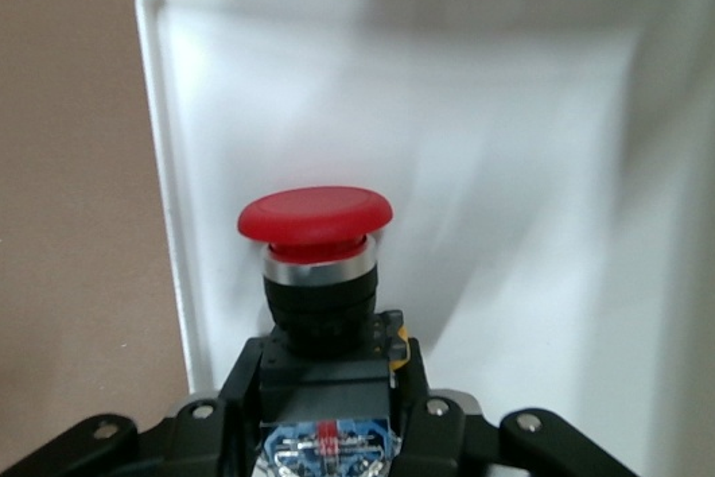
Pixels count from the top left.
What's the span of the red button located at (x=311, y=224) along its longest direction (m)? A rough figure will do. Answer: About 0.04 meters.
